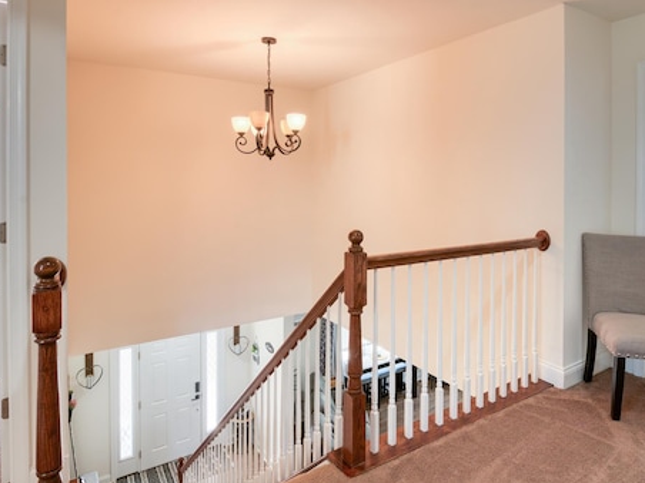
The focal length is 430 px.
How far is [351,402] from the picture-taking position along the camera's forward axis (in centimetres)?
207

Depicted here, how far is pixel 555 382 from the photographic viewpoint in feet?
9.21

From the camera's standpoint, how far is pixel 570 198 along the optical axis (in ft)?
9.11

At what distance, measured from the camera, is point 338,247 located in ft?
16.3

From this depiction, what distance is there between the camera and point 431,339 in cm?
395

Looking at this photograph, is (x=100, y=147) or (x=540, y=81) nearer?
(x=540, y=81)

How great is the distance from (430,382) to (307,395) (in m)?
2.67

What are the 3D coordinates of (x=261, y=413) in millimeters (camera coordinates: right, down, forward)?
(-417, 1195, 3002)

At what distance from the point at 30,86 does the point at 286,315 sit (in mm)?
3822

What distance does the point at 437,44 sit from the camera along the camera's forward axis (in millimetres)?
3539

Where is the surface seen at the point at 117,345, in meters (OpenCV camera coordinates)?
(-2.03, 1.04, 4.36)

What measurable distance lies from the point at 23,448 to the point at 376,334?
1622 millimetres

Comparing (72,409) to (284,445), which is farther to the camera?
(72,409)

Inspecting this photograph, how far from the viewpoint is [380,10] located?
2.87 m

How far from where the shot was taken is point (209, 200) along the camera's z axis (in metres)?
4.70

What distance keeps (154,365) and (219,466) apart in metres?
3.15

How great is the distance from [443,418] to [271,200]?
3.30 meters

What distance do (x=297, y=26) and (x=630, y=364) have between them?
3.41 m

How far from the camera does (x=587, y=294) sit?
287 centimetres

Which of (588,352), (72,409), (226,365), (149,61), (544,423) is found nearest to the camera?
(544,423)

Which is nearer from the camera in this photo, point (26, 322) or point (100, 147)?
point (26, 322)

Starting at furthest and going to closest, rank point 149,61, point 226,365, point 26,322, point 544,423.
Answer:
point 226,365
point 149,61
point 544,423
point 26,322

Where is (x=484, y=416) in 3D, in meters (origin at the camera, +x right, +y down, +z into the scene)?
(0.93, 1.01, 2.47)
